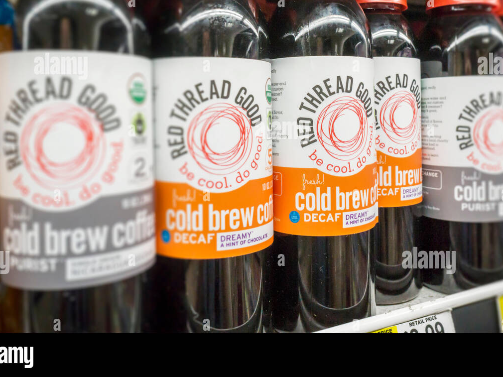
<question>What is the Euclidean distance between the plastic bottle near (321, 146) and the price tag near (424, 325)?
A) 0.183 m
B) 0.551 m
C) 0.105 m
D) 0.317 m</question>
<answer>C</answer>
<question>Tell me the distance between the white bottle label near (74, 168) and pixel (200, 193).
A) 0.050 m
B) 0.033 m</question>
<answer>A</answer>
<question>What's the length of the vector from pixel (217, 72) to pixel (56, 204)?
A) 0.078 m
B) 0.138 m</question>
<answer>A</answer>
<question>How far is the plastic bottle near (321, 146) from me, looking through this camera?
A) 1.121 m
B) 0.252 m
C) 0.532 m</question>
<answer>B</answer>
